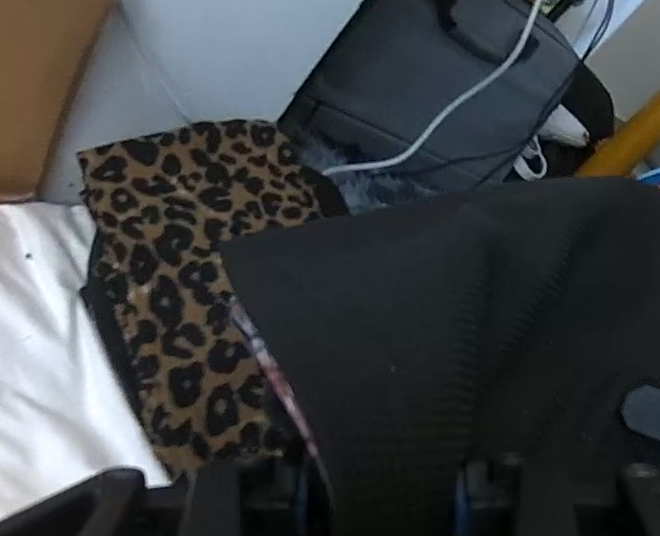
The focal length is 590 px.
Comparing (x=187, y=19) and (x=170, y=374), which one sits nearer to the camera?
(x=170, y=374)

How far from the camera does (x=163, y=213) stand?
38.2 centimetres

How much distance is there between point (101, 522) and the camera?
7.5cm

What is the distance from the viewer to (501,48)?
0.753m

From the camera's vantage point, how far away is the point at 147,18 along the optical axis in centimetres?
38.7

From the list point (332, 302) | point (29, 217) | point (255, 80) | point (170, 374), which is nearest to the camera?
point (332, 302)

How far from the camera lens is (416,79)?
30.19 inches

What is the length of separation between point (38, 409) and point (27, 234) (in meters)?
0.136

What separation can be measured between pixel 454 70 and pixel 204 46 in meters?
0.434

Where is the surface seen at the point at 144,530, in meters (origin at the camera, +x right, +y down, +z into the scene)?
(-0.030, 0.041, 0.086)

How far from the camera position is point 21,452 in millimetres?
298

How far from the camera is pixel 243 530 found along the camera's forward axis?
0.077 meters

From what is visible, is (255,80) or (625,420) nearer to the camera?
(625,420)

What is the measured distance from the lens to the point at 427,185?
874mm

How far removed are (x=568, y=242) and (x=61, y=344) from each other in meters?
0.307

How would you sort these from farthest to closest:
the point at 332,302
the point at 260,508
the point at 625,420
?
the point at 625,420, the point at 332,302, the point at 260,508

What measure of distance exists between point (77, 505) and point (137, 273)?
273mm

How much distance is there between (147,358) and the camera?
326mm

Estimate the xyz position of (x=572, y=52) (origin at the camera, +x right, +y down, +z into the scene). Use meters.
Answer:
(0.361, -0.333, 0.808)

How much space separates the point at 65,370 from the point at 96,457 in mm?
61

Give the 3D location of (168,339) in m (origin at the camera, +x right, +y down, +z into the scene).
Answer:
(-0.093, 0.040, 0.332)
